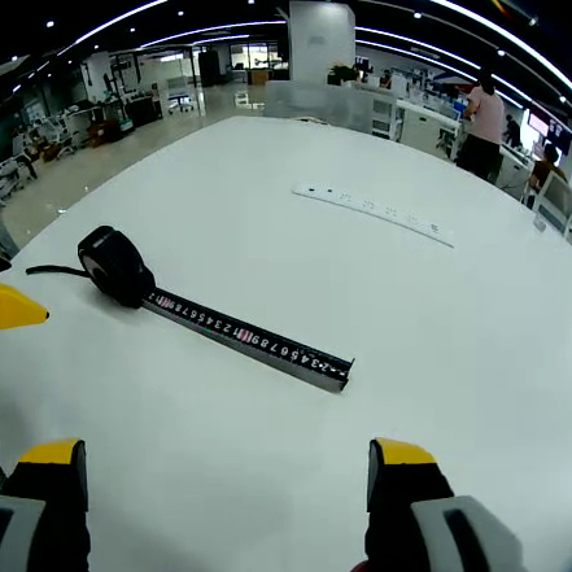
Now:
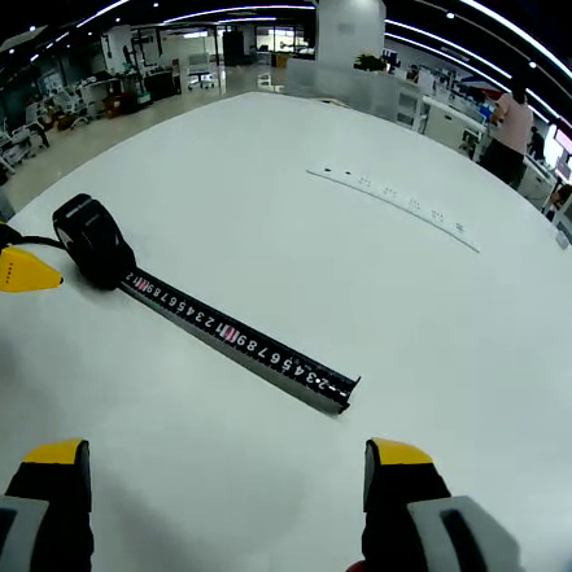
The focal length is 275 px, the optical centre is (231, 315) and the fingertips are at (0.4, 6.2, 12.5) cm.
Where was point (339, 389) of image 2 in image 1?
[339, 369]
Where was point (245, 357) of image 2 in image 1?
[260, 353]
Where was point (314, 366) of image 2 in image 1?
[316, 354]
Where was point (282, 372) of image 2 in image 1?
[291, 362]
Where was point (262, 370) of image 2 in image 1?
[275, 361]
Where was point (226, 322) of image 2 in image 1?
[241, 326]
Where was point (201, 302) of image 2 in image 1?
[218, 312]
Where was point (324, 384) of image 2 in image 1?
[326, 367]
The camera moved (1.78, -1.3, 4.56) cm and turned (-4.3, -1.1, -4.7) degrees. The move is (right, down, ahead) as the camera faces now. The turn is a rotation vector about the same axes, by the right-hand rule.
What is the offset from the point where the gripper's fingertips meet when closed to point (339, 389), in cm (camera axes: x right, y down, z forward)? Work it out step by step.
In image 1: (339, 369)
Lens distortion: small
Without the rotation = (339, 369) rotated by (4.3, 1.1, 4.7) degrees = (340, 357)
Parallax in y = 357 − 389 = -32 px
Pixels from centre = 357 − 315 = 42 px
Depth = (focal length × move down − pixels from centre × move ahead) / parallax = (275 × (-1.3) − 42 × 4.56) / (-32) = (-357.5 − 191.52) / (-32) = -549.02 / (-32) = 17.2 cm
Right of the camera ≈ 7.3 cm
Down from the camera ≈ 5.0 cm
Offset = (right, down, depth) − fingertips = (7.3, 5.0, 17.2) − (0.4, 6.2, 12.5) = (6.9, -1.2, 4.7) cm
Would the fingertips close on that exact spot? no
